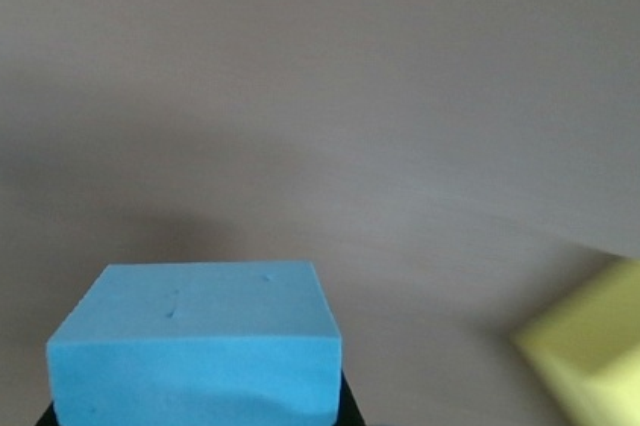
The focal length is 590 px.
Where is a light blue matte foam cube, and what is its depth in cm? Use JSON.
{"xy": [197, 372], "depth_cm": 11.9}
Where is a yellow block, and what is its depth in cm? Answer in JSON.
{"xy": [631, 353], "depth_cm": 19.9}
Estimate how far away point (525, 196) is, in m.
0.25
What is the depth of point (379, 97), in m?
0.26
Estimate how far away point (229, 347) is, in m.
0.12
